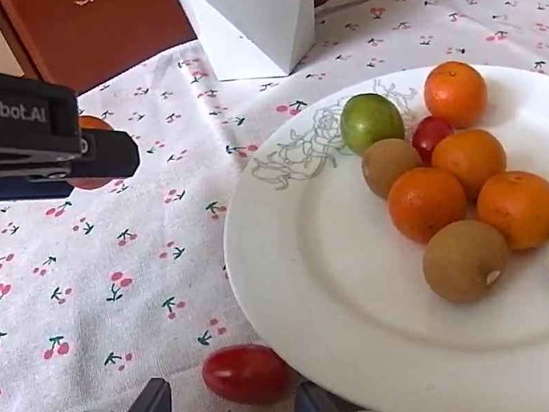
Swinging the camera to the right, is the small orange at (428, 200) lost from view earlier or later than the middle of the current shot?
later
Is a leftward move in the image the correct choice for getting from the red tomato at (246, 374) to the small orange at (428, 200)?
no
